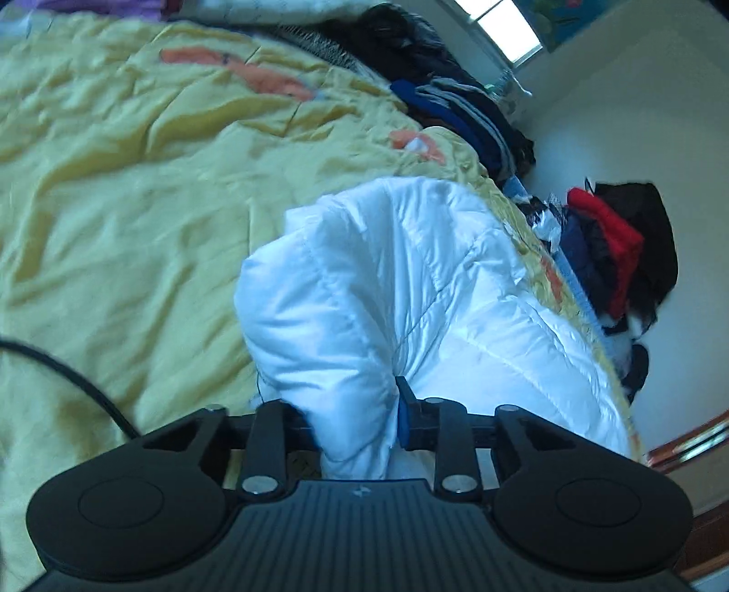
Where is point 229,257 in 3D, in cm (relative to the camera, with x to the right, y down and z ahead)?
(-6.5, -2.3, 16.0)

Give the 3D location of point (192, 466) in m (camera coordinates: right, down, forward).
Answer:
(-0.036, 0.035, 0.061)

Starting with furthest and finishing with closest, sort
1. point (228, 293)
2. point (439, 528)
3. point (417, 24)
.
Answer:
1. point (417, 24)
2. point (228, 293)
3. point (439, 528)

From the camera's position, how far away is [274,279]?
0.354 feet

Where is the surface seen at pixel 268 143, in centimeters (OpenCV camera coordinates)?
(-7.1, -12.4, 23.6)

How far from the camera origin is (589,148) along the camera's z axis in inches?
77.06

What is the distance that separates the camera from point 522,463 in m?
0.063

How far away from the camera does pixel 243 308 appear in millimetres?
110

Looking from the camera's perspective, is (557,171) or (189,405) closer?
(189,405)

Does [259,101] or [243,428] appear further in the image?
[259,101]

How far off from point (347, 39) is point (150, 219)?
71.5 centimetres

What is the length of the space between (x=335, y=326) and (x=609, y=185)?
6.984ft

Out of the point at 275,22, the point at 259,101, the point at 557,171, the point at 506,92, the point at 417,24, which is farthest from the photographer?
the point at 557,171

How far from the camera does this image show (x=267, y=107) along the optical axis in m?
0.261

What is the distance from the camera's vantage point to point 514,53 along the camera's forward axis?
1715mm

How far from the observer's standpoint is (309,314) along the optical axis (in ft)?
0.356

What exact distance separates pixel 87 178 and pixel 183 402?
5.03 inches

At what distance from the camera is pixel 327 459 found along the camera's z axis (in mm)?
103

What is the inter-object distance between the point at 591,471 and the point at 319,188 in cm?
23.0

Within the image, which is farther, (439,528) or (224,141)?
(224,141)

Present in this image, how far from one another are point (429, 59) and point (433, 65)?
22mm

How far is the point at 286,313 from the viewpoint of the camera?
0.108m
